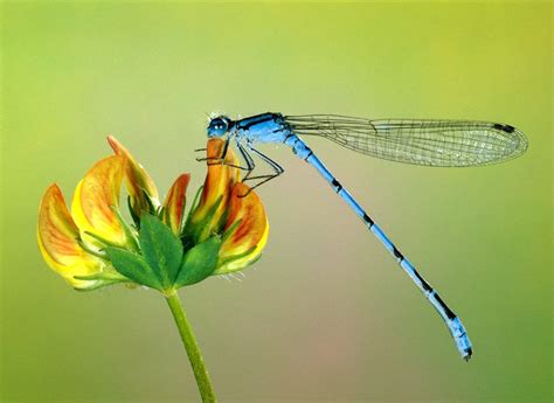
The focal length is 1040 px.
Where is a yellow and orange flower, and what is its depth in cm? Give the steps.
Position in the image: (112, 230)
Edges: (37, 230), (262, 209)
Span in pixels = √((262 - 37)² + (230 - 209)²) = 226 px
Physical span ≈ 1.9 cm
Depth = focal length · physical span / span in pixels = 1040 · 1.9 / 226 = 8.7 cm
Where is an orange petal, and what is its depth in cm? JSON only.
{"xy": [62, 240], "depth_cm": 8.8}
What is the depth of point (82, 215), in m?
0.086
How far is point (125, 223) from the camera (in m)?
0.086
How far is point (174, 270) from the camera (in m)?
0.083
